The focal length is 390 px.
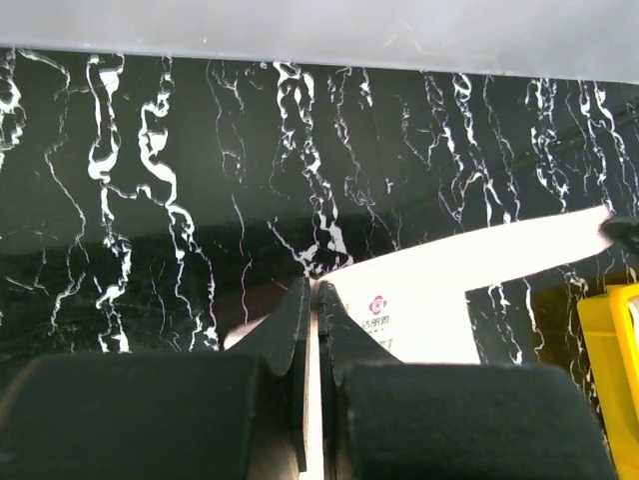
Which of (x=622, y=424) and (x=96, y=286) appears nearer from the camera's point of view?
(x=96, y=286)

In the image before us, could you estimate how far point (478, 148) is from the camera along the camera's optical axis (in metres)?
0.46

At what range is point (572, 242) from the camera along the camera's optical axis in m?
0.26

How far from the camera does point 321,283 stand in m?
0.14

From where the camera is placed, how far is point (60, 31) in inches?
11.60

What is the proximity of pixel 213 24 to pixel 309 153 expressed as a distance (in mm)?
134

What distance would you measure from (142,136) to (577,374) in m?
0.53

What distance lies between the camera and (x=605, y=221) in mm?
272

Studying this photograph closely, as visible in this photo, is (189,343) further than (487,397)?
Yes

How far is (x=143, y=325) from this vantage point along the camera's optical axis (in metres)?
0.30

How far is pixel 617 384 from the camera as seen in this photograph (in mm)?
435

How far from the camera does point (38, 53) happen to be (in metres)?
0.30

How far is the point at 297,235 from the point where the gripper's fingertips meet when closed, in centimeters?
21.1

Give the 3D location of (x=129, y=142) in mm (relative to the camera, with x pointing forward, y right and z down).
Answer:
(317, -157, -83)

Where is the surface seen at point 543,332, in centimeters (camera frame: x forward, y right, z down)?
(44.6, 25.7, 10.2)

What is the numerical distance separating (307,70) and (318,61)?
0.054 feet

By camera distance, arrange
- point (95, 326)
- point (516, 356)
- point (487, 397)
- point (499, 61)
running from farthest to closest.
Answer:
1. point (499, 61)
2. point (516, 356)
3. point (95, 326)
4. point (487, 397)

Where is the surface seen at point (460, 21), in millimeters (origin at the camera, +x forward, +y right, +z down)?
(368, 133, -212)

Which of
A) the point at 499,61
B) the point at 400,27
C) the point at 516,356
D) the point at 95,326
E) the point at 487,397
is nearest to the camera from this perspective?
the point at 487,397

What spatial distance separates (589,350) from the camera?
0.46 m

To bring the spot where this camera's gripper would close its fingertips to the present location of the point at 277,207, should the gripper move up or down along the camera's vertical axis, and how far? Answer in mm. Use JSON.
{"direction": "up", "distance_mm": 52}

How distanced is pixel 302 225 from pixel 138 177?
0.471 ft

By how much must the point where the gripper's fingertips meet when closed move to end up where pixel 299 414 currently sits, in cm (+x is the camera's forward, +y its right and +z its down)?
(-8.6, -0.2, 0.9)

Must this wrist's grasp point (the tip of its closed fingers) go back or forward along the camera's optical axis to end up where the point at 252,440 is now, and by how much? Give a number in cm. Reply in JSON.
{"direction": "back", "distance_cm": 10.9}

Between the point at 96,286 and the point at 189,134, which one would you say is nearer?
the point at 96,286

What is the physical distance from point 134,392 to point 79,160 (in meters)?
0.33

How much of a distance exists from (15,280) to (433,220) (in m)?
0.37
